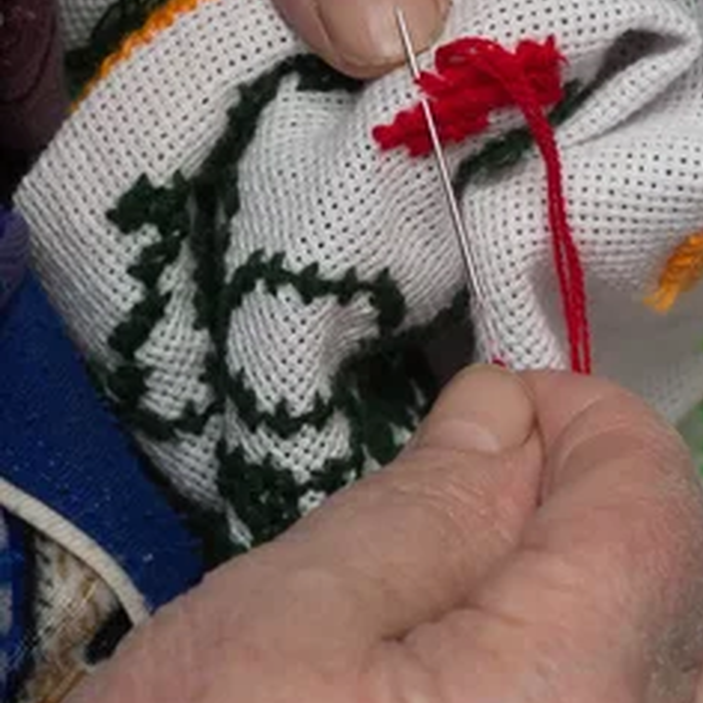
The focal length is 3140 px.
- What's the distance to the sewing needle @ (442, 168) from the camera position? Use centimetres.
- 36.9 centimetres
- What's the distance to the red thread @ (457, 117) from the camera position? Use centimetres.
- 36.9 centimetres
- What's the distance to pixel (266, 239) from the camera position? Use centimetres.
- 37.3 centimetres
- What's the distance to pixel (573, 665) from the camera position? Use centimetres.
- 31.8 centimetres
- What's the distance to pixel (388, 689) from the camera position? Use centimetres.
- 31.1 centimetres
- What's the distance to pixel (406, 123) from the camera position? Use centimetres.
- 36.8 centimetres
